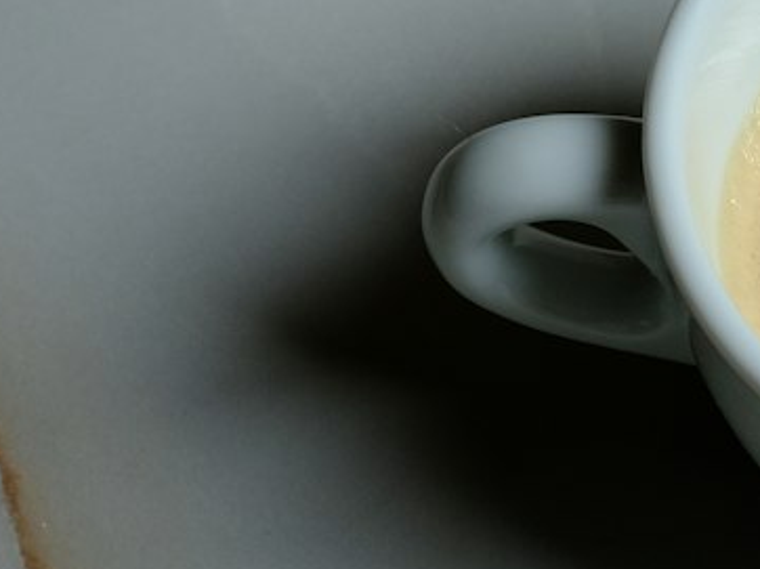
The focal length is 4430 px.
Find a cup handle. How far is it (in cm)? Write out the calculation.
Location: (530, 248)
Edges: (458, 143), (685, 345)
Span in the image = sqrt((685 - 458)^2 + (345 - 143)^2) = 304 px
Actual span ≈ 3.2 cm
Depth = focal length * actual span / span in the image = 4430 * 3.2 / 304 = 46.6 cm
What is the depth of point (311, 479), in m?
0.506
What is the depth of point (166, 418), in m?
0.511
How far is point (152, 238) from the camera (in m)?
0.521
